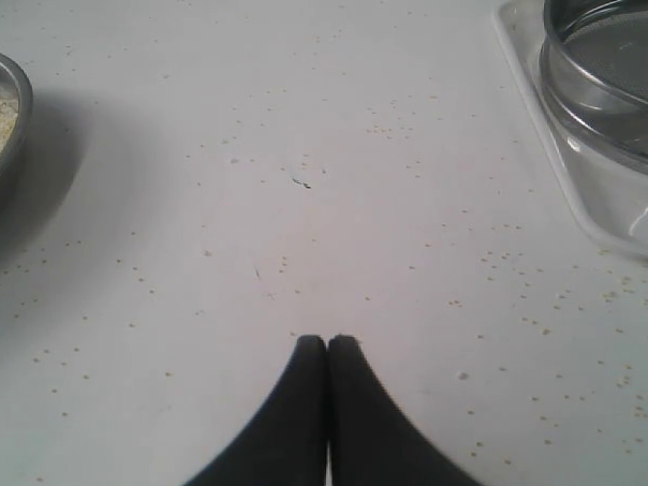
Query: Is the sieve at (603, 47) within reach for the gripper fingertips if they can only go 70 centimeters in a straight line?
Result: yes
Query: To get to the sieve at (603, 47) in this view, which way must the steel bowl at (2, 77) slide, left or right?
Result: right
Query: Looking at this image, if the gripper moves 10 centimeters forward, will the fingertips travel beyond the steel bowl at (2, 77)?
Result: no
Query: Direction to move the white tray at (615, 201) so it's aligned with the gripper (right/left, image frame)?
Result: left
